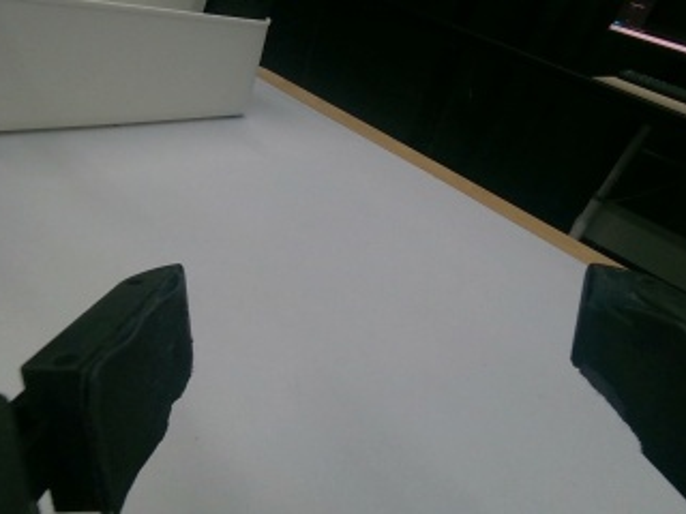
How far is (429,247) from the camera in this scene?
14.35 inches

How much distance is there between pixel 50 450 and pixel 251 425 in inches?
5.64

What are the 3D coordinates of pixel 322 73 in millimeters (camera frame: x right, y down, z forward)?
(-66, -596, 1510)

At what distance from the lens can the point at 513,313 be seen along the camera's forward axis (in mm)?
322

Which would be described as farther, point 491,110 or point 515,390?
point 491,110

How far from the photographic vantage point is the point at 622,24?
1.380 meters

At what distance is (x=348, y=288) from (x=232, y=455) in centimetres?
13.3

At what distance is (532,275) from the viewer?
37.5 cm

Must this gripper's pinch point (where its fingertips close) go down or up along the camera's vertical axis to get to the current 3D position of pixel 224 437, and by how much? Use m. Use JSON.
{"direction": "down", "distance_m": 0.065}

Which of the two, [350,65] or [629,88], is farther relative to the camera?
[350,65]

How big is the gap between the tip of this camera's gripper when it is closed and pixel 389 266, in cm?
21.4

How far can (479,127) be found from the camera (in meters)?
1.612

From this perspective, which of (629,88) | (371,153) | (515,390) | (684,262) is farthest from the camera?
(684,262)

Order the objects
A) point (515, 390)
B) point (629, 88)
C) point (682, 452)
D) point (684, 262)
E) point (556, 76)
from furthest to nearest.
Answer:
1. point (684, 262)
2. point (629, 88)
3. point (556, 76)
4. point (515, 390)
5. point (682, 452)

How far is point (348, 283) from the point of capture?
29.6 cm

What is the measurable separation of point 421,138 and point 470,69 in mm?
268

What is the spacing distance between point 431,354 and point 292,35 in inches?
55.13

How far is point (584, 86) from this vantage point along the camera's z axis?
99.8cm

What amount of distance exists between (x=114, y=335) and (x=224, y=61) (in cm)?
40.2

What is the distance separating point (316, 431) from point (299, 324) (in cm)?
6.6

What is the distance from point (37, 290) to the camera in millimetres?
222

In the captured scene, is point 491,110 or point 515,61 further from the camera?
point 491,110

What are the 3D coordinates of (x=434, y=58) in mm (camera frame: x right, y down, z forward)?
(291, -633, 1484)

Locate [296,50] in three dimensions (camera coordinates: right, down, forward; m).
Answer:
(-0.145, -0.653, 1.464)

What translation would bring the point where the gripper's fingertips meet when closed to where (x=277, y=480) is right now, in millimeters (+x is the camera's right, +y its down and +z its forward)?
(-33, 79, 67)

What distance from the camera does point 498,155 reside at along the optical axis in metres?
1.694

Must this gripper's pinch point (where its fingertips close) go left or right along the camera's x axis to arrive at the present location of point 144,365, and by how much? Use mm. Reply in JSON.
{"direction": "left", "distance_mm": 39}
